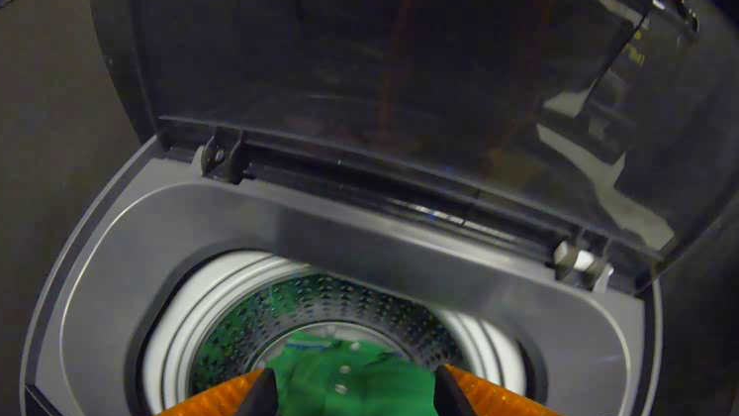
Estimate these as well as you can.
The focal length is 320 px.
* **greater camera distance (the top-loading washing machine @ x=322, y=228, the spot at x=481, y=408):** top-loading washing machine @ x=322, y=228
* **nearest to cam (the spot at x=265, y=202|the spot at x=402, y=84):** spot at x=402, y=84
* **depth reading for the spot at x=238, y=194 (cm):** 22.8
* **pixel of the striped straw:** striped straw not found
